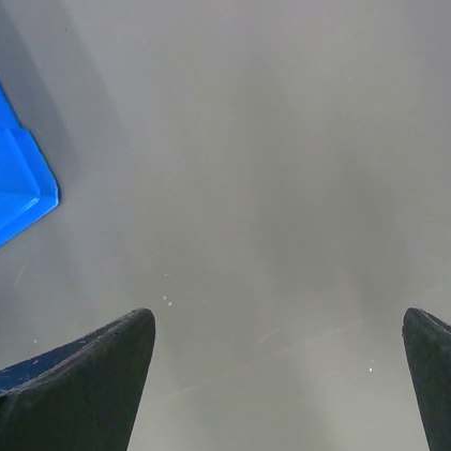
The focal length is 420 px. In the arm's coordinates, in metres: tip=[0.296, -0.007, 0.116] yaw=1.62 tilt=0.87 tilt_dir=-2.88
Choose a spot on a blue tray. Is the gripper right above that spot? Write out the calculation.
Blue tray: pixel (1, 186)
Going straight down, the gripper lands at: (321, 290)
Offset right in the picture ≈ -0.178 m
Offset up in the picture ≈ 0.059 m
Picture right, in the arm's axes = (cos(yaw), sin(yaw)) = (cos(1.62), sin(1.62)) = (-0.049, 0.999)
Picture up, in the arm's axes = (-sin(yaw), cos(yaw)) = (-0.999, -0.049)
Move = offset right × picture right + offset up × picture up = -0.178 × (-0.049, 0.999) + 0.059 × (-0.999, -0.049) = (-0.050, -0.181) m
Goal = tip + move = (0.296, -0.007) + (-0.050, -0.181) = (0.246, -0.188) m
Length of the move = √((-0.050)² + (-0.181)²) = 0.188 m
Lined up (within 0.02 m)? 0.188 ≥ 0.02, so no
